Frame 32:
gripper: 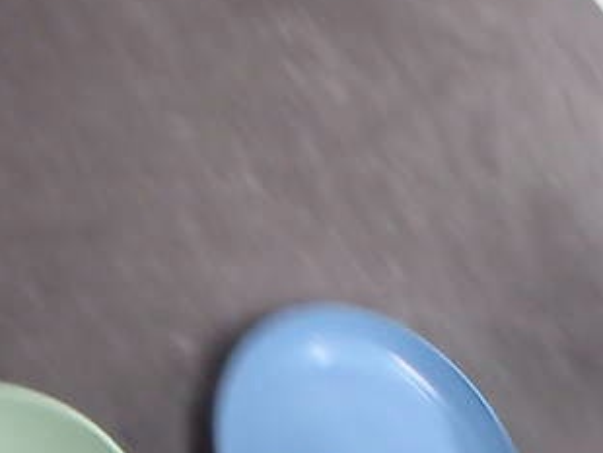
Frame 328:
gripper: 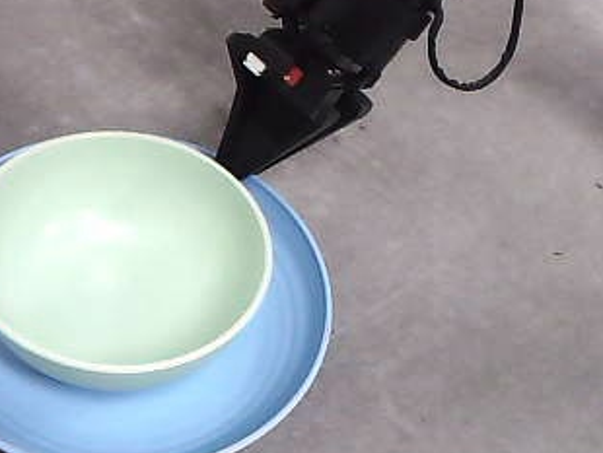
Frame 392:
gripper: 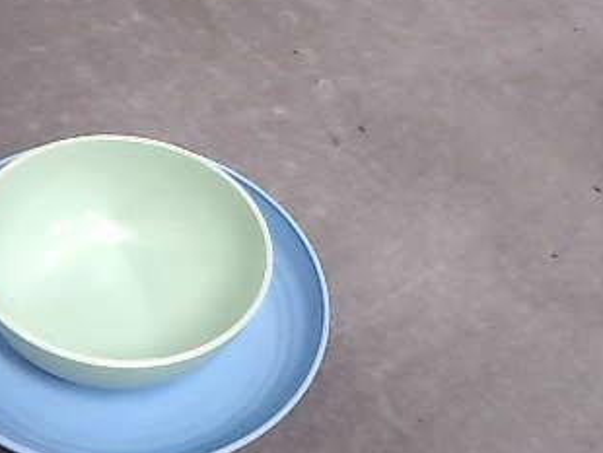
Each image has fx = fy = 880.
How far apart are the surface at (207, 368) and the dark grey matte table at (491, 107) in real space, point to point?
Approx. 12.2 inches.
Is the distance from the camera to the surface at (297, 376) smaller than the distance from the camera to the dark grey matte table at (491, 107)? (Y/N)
Y.
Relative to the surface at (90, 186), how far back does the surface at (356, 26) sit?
Approx. 8.2 inches.
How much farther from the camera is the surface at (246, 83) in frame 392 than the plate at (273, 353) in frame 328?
6.0 inches.
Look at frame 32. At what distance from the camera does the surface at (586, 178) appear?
Approx. 33.0 inches.
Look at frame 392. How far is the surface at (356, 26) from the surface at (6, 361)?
Approx. 14.6 inches.
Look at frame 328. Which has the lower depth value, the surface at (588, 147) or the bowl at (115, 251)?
The bowl at (115, 251).
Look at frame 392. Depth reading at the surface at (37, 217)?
Approx. 17.1 inches.
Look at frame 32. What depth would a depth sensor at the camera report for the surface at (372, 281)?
Approx. 23.3 inches.
